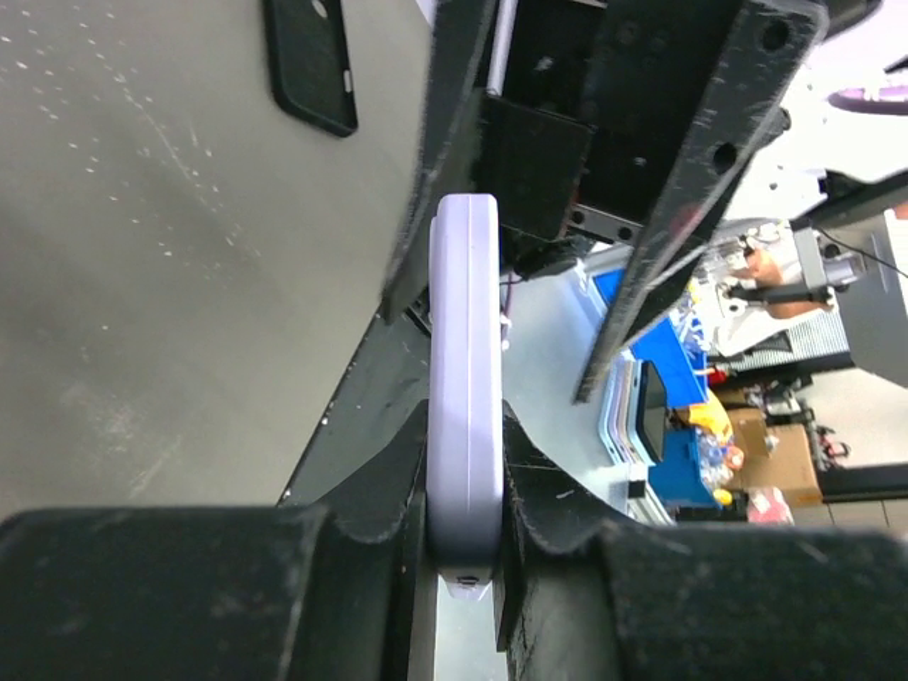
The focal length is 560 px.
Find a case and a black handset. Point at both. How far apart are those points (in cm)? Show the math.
Case: pixel (467, 356), depth: about 9.3 cm
Black handset: pixel (309, 64), depth: about 42.1 cm
Gap in the image plane: about 24.4 cm
Depth gap = 42.1 - 9.3 = 32.8 cm
Straight-line distance = sqrt(gap in the image plane^2 + depth gap^2) = sqrt(24.4^2 + 32.8^2) = 40.9 cm
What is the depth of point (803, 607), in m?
0.03
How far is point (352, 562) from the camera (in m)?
0.04
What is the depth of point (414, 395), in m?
0.44
